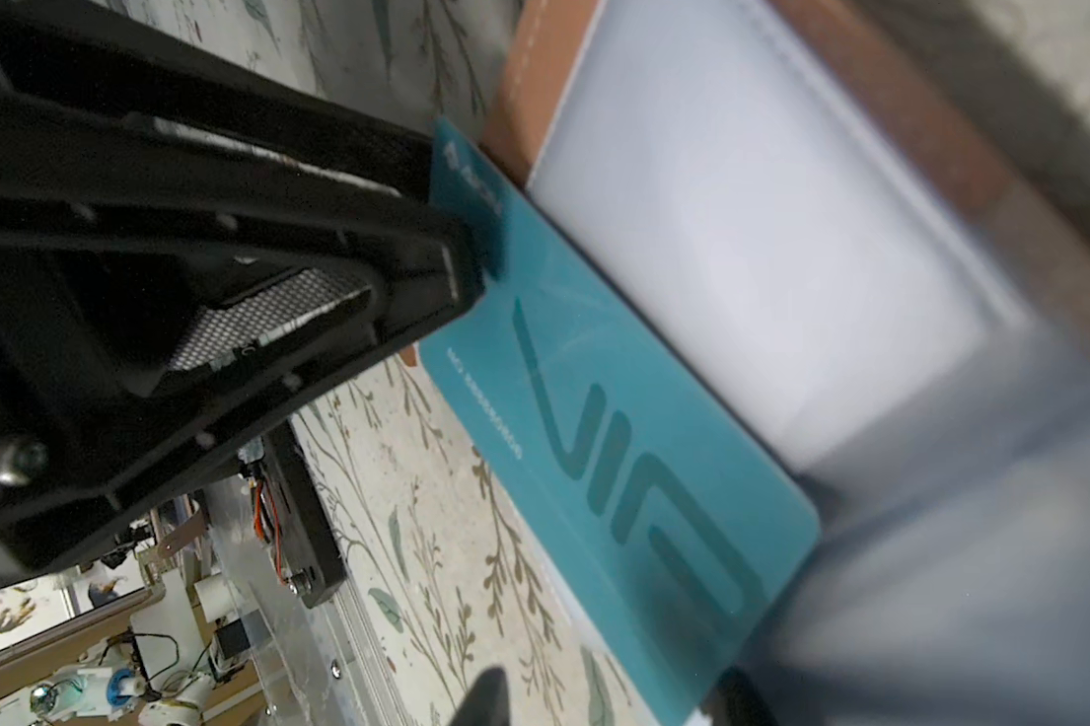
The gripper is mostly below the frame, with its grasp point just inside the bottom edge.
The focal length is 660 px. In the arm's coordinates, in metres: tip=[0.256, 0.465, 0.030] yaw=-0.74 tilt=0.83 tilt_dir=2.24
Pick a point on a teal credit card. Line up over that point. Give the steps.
Teal credit card: pixel (625, 452)
Spot straight below the gripper: (681, 664)
Offset right in the image: about -0.014 m
Offset up in the image: about 0.030 m
Image right, in the arm's axes = (cos(yaw), sin(yaw)) = (cos(-0.74), sin(-0.74)) = (0.738, -0.674)
Image up, in the arm's axes = (-sin(yaw), cos(yaw)) = (0.674, 0.738)
Move = offset right * image right + offset up * image up = -0.014 * (0.738, -0.674) + 0.030 * (0.674, 0.738) = (0.010, 0.032) m
Goal = tip + move = (0.256, 0.465) + (0.010, 0.032) = (0.266, 0.497) m
Distance to move = sqrt(0.010^2 + 0.032^2) = 0.034 m
Already lined up (within 0.02 m)? 0.034 >= 0.02, so no
